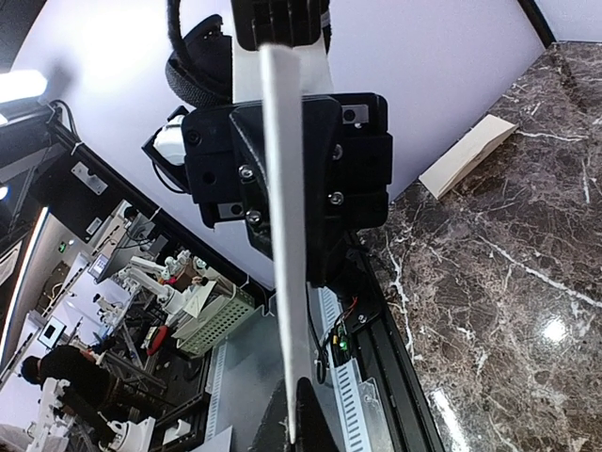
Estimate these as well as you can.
Query: what is distance of the point at 98,31 to the camera
Measure in centimetres.
Result: Approximately 52.2 cm.
Query: Give the range difference of the point at 322,394 relative to the point at 519,205. Measure in centimetres.
Result: The gap is 6.7 cm.
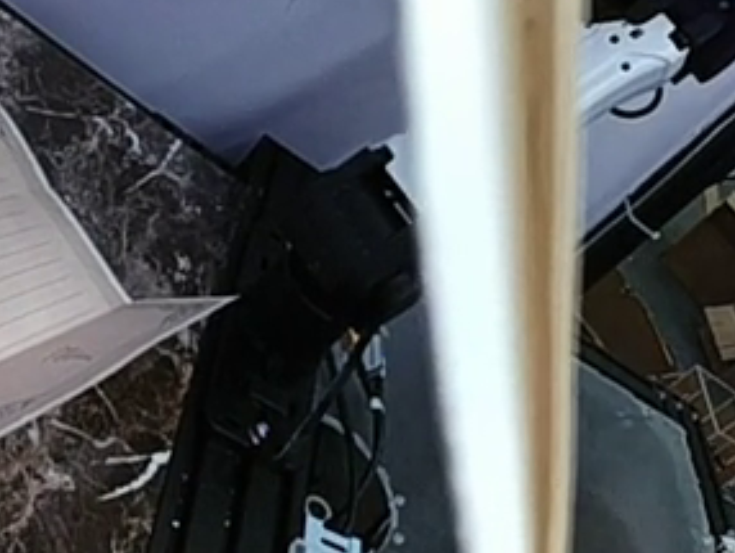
Query: what is distance of the point at 625,515 to the camera
Measure in centimetres.
Result: Approximately 71.9 cm.
Query: Give the range difference of the point at 720,284 relative to the point at 726,477. Measure in centimetres.
Result: The gap is 80.0 cm.
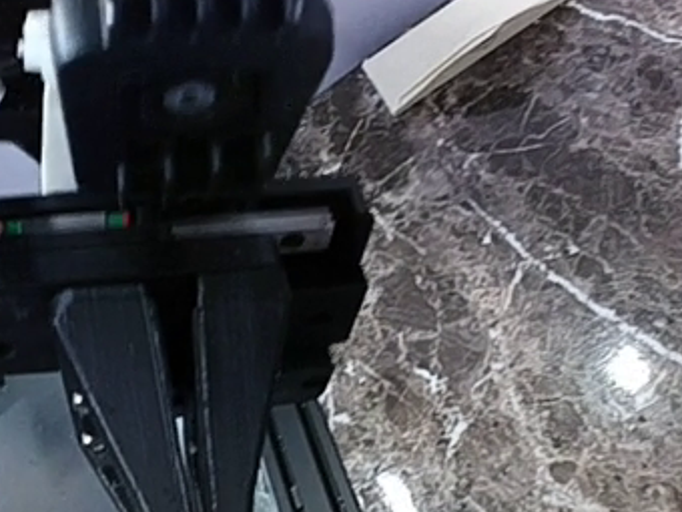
Query: what is distance of the point at 414,229 to the camera
Measure in centimetres.
Result: Approximately 56.3 cm.
Query: Give the range difference of the point at 488,470 relative to the point at 227,426. Measure in centimetres.
Result: The gap is 28.5 cm.
